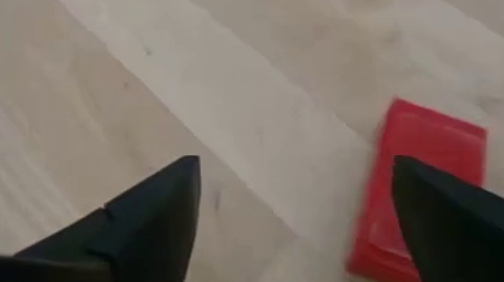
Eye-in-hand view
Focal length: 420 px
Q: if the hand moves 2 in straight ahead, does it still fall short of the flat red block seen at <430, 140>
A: Nope.
